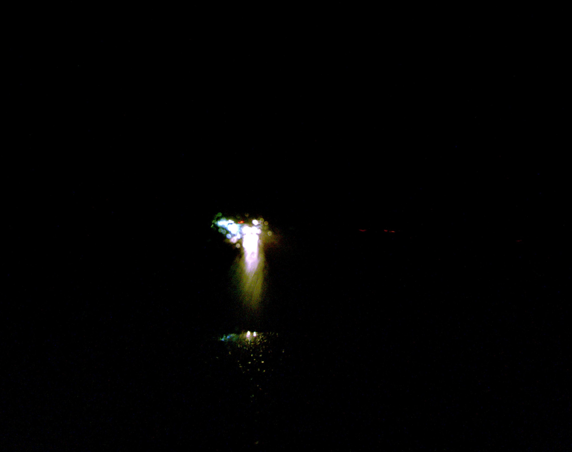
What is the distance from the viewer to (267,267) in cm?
818

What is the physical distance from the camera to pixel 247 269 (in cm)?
802

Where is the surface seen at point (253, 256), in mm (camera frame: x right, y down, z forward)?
(-1917, 1578, 11344)

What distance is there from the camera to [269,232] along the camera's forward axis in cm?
3505

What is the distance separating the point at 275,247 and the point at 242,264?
6188 millimetres

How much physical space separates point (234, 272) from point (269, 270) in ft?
4.32

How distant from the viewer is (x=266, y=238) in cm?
2337

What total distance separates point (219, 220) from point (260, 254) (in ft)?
72.0

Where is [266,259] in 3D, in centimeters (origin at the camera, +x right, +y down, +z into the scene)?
(-102, 157, 1017)

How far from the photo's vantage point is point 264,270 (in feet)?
25.5

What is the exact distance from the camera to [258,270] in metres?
7.67

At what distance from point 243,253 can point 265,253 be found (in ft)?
5.17

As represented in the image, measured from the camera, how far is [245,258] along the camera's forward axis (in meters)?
10.6

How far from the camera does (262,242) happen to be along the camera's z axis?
19.5 meters

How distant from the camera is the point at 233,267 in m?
8.44

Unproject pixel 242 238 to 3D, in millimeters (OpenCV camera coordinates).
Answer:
(-5607, 1263, 25130)
